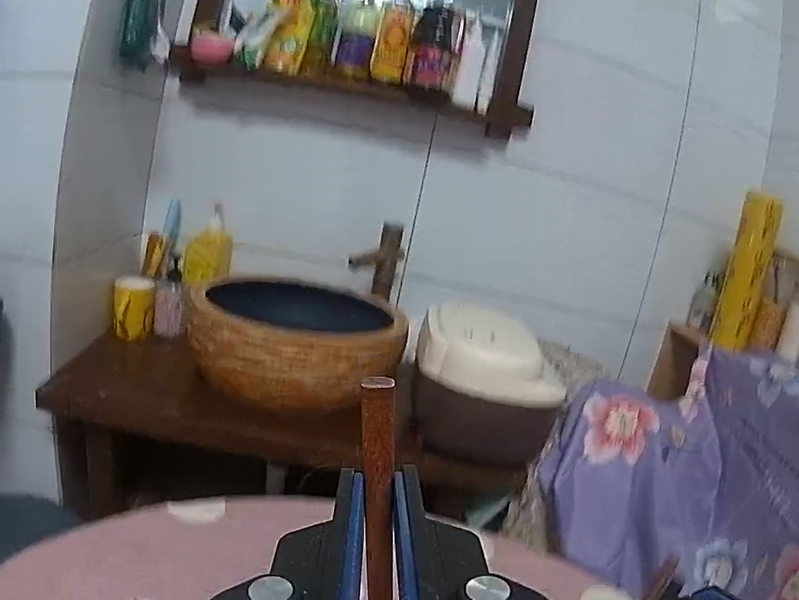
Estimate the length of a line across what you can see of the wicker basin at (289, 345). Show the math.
Real size ~ 34.3 cm
Opposite edges: (188, 339), (402, 352)
Size in pixels = sqrt((402 - 188)**2 + (352 - 339)**2) = 214 px
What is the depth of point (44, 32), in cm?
64.2
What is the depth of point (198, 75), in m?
1.03
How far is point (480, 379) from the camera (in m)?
0.76
